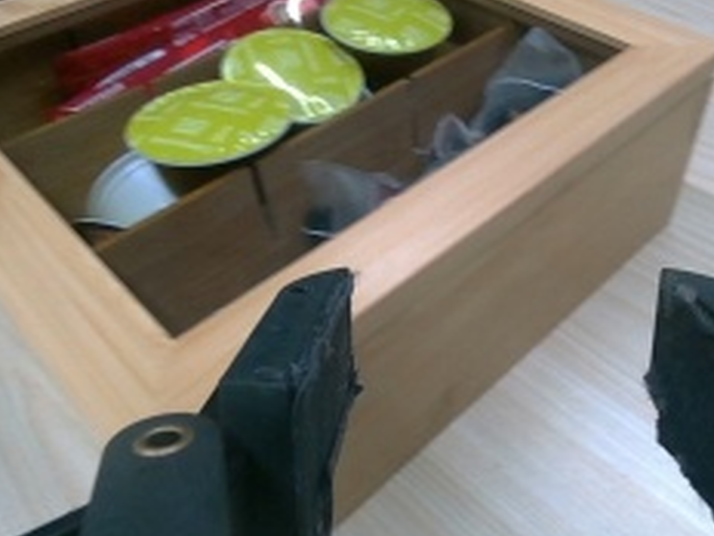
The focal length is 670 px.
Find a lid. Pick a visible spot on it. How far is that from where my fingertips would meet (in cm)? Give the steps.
Where the fingertips would meet: at (498, 312), depth ≈ 11.2 cm
Lid: at (389, 20), depth ≈ 27.7 cm
Ahead = object depth − fingertip depth = 27.7 − 11.2 = 16.5 cm
Right of the fingertips ≈ -3.2 cm
Down from the fingertips ≈ -11.1 cm
Total distance = √(ahead² + right² + down²) = √(16.5² + (-3.2)² + (-11.1)²) = 20.1 cm
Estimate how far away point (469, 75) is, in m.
0.266
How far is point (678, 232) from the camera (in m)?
0.298
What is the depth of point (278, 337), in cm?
7.9
